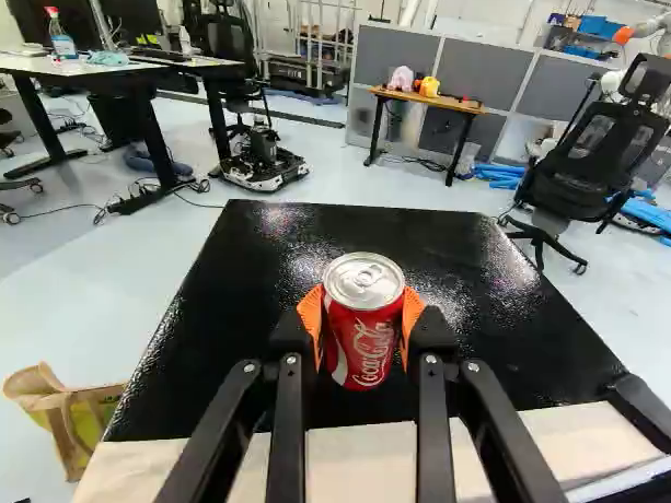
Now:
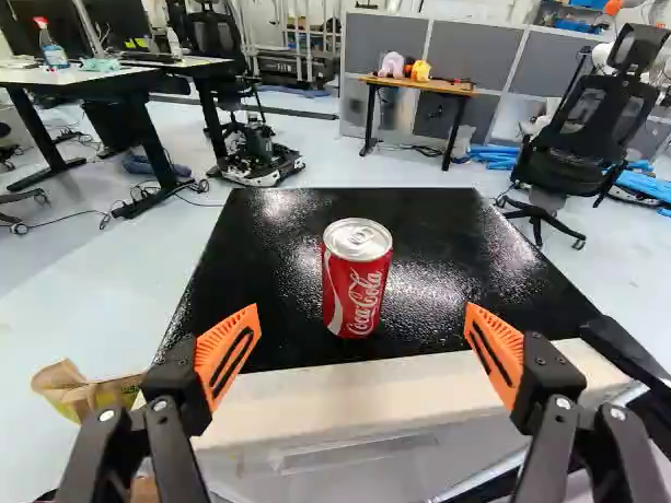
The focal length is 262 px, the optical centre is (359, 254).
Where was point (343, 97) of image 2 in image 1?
[350, 107]
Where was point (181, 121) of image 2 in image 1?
[186, 120]
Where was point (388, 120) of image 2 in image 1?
[394, 132]
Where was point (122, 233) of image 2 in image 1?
[116, 229]
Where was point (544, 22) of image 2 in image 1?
[554, 46]
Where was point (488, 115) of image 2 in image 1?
[494, 134]
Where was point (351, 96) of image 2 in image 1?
[359, 106]
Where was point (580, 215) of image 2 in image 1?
[582, 240]
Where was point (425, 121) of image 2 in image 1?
[431, 136]
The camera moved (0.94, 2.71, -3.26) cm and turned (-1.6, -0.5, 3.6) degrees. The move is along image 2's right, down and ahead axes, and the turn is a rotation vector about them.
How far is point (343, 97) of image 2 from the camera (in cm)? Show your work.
Same point in image 1: (350, 107)
Lens distortion: small
Without the rotation = (350, 107) rotated by (1.6, 0.5, -3.6) degrees = (343, 98)
Parallax in y = 98 − 97 = 1 px, too small to triangulate
Depth by eye ≈ 297.4 cm
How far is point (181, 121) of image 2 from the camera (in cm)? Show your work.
Same point in image 1: (186, 120)
Lens distortion: small
Without the rotation = (186, 120) rotated by (1.6, 0.5, -3.6) degrees = (178, 123)
Parallax in x = 178 − 181 = -3 px, too small to triangulate
Depth by eye ≈ 327.3 cm
